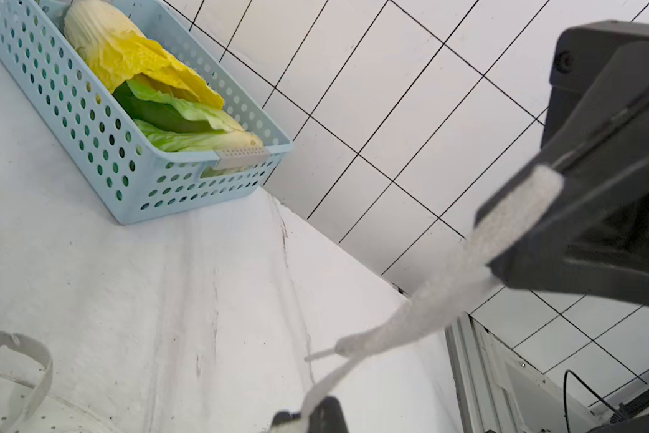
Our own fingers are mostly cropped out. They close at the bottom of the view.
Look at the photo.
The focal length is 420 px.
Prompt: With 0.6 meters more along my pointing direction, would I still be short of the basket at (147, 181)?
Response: No

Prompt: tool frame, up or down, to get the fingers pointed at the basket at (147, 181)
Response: Down

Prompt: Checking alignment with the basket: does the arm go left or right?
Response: Left

